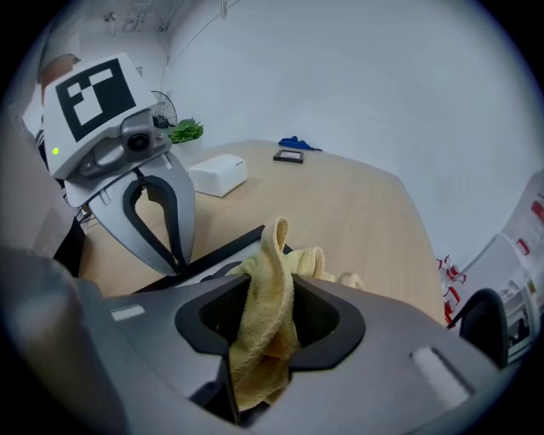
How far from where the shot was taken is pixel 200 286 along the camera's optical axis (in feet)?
0.234

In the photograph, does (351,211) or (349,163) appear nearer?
(351,211)

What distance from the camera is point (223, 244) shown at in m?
0.164

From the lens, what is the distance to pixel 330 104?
0.518 meters

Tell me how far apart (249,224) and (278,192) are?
0.115 meters

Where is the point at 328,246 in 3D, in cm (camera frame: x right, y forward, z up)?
(7.8, 16.5, -4.5)

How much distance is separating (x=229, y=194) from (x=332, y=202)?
0.715 feet

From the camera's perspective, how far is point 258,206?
235 mm

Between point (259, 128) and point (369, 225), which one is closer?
point (369, 225)

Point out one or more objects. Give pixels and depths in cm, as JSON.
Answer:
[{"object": "cloth", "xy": [266, 314], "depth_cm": 8.1}]

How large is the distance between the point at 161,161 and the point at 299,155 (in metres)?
0.514

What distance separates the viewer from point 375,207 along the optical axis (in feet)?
0.811

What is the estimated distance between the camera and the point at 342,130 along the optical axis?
0.561 m

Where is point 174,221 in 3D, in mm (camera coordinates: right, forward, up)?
(-89, 102, -7)

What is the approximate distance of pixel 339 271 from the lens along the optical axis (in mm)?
135

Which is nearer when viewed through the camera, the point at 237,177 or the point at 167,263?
the point at 167,263

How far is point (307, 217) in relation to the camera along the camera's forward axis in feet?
0.697

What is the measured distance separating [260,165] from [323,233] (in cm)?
32.5
